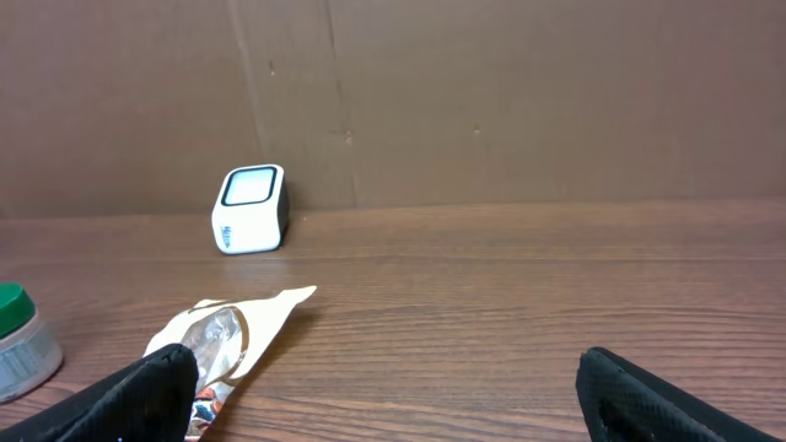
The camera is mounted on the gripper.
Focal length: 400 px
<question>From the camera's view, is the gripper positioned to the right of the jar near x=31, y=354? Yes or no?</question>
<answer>yes</answer>
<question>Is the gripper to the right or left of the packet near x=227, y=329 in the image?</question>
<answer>right</answer>
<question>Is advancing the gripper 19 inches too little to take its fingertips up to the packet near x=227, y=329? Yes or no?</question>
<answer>no</answer>
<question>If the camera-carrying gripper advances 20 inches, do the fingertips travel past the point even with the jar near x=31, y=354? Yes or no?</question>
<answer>yes</answer>
